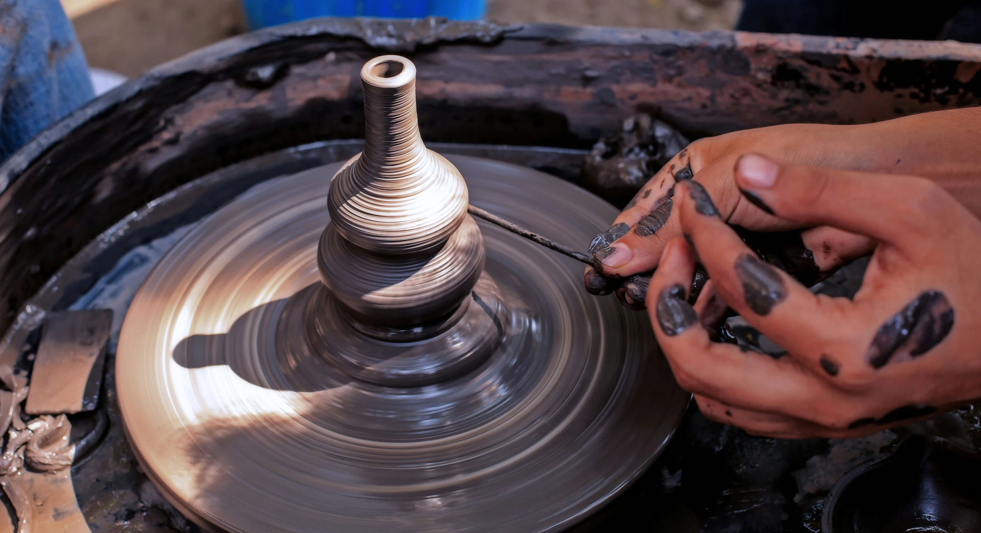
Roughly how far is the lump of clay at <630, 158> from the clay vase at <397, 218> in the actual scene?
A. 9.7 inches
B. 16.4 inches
A. 9.7 inches

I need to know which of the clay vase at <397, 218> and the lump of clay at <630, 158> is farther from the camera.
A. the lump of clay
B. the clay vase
A. the lump of clay

